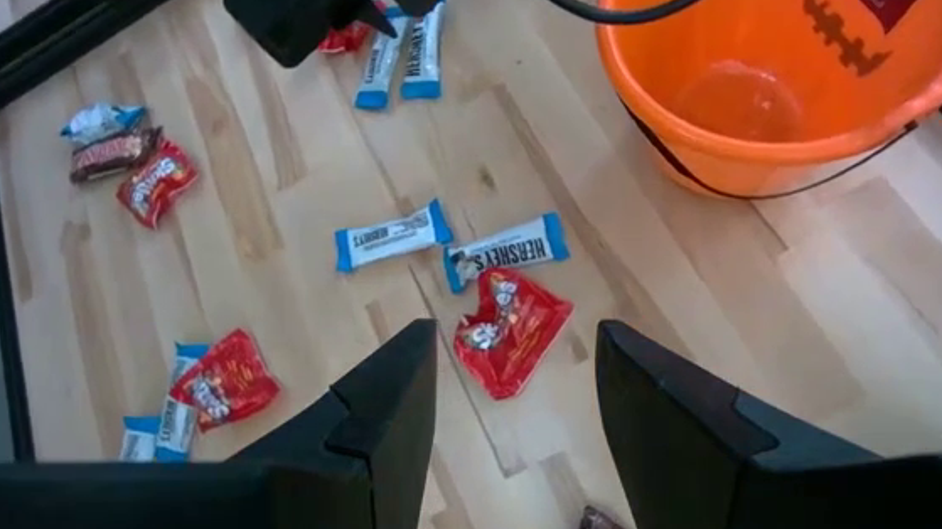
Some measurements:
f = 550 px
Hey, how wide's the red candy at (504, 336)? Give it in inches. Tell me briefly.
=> Around 2.1 inches across.
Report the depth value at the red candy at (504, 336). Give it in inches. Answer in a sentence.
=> It's about 14.5 inches away.
